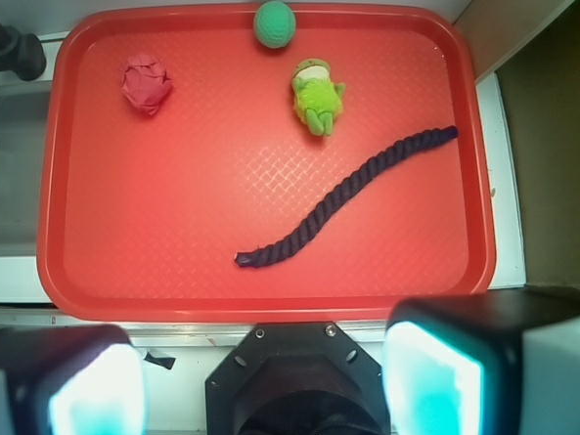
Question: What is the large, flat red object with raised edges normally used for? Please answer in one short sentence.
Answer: It is normally used for carrying or holding items, such as food and dishes.

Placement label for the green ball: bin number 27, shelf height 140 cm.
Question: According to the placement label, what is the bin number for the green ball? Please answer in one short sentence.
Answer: The bin number for the green ball is 27.

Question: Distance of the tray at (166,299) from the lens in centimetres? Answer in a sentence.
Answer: I'd estimate 27.8cm.

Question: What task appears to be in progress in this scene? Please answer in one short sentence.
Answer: A gripper appears to be positioned to pick up small objects from a tray.

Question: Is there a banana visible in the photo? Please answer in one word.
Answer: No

